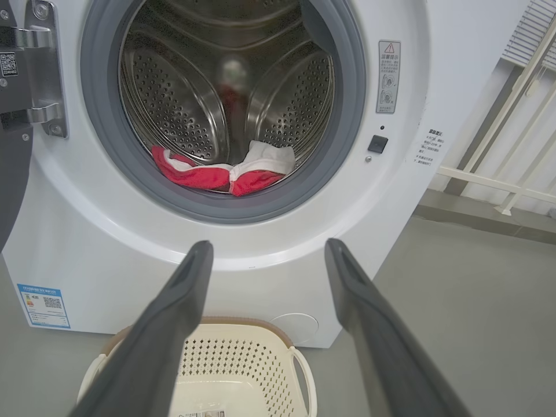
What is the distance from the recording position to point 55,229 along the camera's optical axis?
1.252 feet

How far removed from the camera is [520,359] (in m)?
0.76

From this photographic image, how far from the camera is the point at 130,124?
381 mm

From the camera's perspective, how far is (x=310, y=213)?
0.44 m

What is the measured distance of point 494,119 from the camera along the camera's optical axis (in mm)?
1163

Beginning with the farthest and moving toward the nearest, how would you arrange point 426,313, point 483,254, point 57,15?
point 483,254 → point 426,313 → point 57,15

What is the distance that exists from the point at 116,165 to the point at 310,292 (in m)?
0.37

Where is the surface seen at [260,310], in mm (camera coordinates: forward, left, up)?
(525, 34, -189)

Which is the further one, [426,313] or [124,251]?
[426,313]

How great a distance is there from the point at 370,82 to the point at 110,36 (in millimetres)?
297

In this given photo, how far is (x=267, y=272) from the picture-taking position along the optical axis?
471 millimetres

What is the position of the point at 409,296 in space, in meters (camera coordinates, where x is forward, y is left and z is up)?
(0.865, -0.391, -0.265)

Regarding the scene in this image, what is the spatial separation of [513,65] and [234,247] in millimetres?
1294

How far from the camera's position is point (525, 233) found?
128.6 centimetres

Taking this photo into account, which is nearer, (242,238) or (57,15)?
(57,15)

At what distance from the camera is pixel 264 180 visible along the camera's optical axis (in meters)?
0.47

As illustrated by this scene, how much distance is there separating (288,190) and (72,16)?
32.3 centimetres

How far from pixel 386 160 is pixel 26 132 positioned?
43.2 centimetres

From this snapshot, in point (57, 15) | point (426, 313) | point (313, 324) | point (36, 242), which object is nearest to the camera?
point (57, 15)

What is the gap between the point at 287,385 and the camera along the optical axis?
0.46 m

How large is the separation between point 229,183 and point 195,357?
312 mm

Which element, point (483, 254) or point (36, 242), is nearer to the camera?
point (36, 242)

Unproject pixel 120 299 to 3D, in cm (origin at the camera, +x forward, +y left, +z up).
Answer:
(47.2, 27.0, -15.6)
